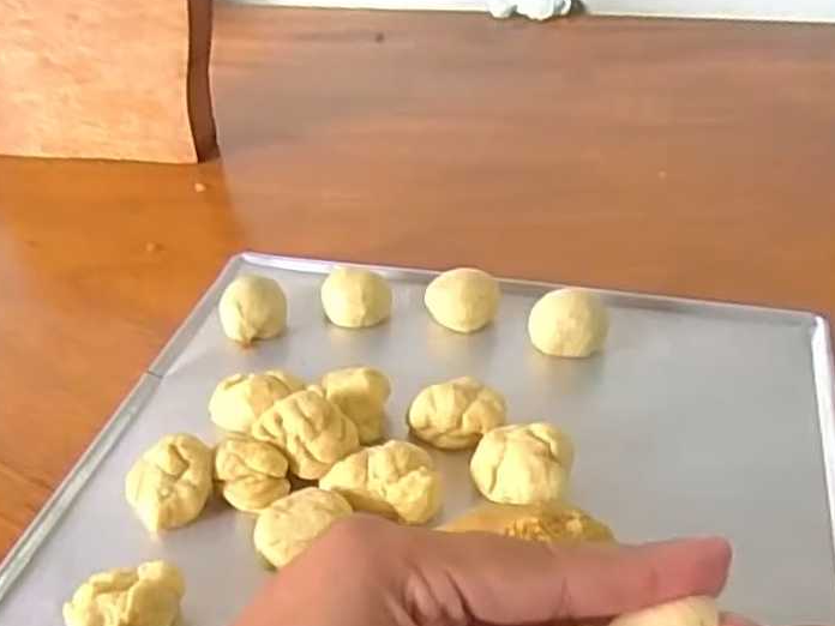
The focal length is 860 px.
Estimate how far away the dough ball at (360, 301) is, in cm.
46.9
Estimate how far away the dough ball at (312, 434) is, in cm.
37.9
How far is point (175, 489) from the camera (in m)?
0.358
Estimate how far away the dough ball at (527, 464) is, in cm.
36.4
